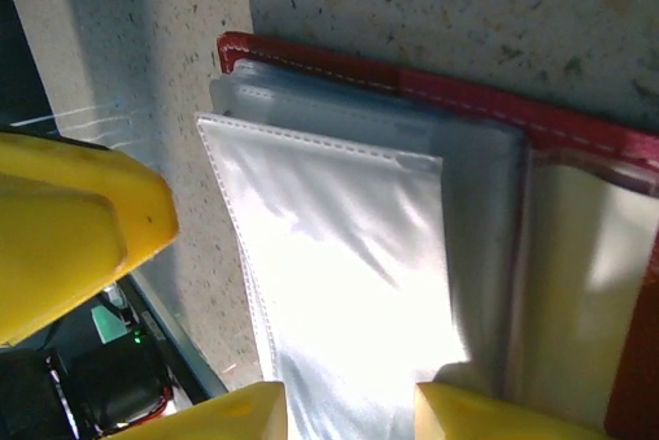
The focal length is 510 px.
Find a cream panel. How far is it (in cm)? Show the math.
Position in the image: (576, 278)
Endpoints: (519, 278), (633, 310)
Apparent size = sqrt((633 - 519)**2 + (310 - 278)**2) = 118 px
True size ~ 1.5 cm
Distance from the camera = focal length * true size / apparent size = 510 * 1.5 / 118 = 6.5 cm
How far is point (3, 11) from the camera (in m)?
0.516
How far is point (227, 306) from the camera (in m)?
0.220
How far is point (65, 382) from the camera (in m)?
0.374
